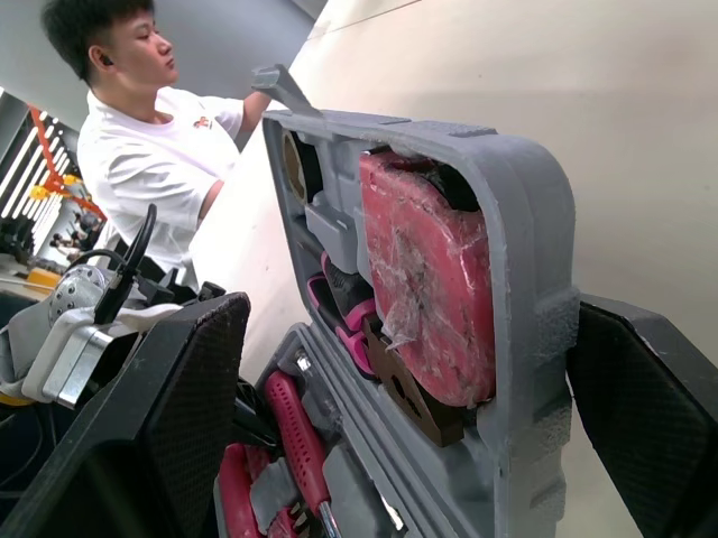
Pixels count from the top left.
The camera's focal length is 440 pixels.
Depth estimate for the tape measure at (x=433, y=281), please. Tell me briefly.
Roughly 91 mm from the viewpoint.

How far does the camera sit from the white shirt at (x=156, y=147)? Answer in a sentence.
It's about 956 mm away.

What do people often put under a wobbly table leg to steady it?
A folded piece of paper or card

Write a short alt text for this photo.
A gripper's black jaws are on either side of an open plastic tool case on a pale table, with a young man in the background.

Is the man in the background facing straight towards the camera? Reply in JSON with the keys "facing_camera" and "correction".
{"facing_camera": false, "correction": "He is turned to the side, looking away from the camera."}

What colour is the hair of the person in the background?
Black

